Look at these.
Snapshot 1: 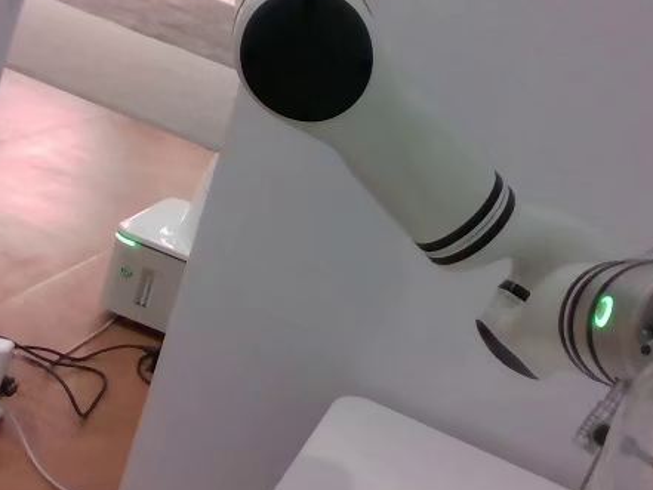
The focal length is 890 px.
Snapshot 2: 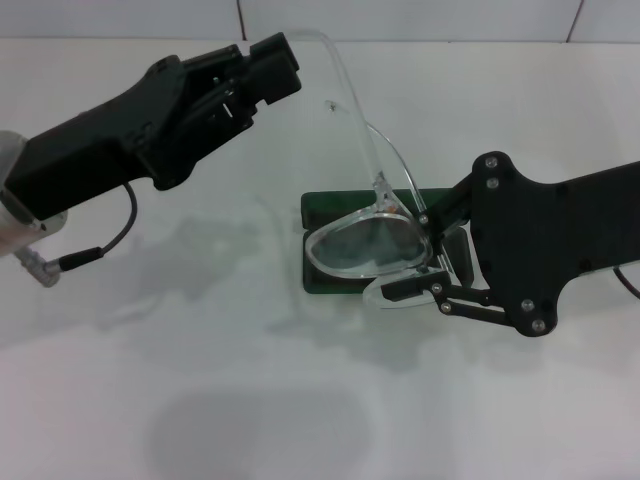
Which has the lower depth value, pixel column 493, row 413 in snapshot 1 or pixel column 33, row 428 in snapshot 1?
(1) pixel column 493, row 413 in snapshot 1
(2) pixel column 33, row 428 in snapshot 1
1
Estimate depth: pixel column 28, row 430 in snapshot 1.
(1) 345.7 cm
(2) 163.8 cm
2
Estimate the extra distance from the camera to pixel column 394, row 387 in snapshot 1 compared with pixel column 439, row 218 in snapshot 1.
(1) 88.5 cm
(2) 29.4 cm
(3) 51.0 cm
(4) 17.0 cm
2
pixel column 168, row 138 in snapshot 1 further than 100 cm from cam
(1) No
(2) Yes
2
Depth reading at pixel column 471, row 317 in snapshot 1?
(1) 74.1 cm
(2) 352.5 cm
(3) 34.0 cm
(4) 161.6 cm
1
